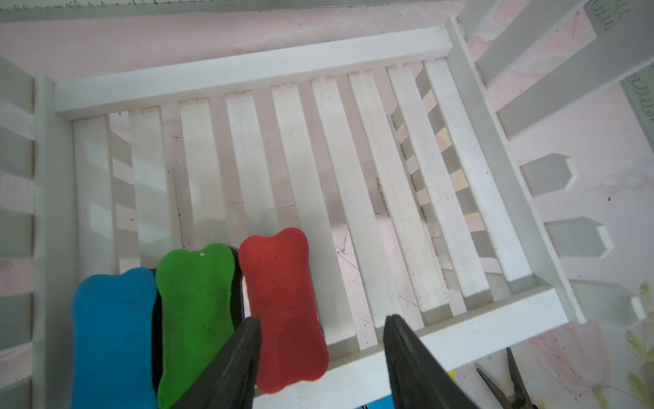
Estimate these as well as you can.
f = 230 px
### Give the two-axis move, ignoring depth, that centers the gripper on the blue eraser at 113,336.
9.8 centimeters left and 1.4 centimeters down

### Closer to the jaws, the green eraser at 194,318 or is it the red bone-shaped foam eraser at 282,307?
The red bone-shaped foam eraser

### What's the distance from my viewpoint to the blue eraser at 113,336?
10.7 centimeters

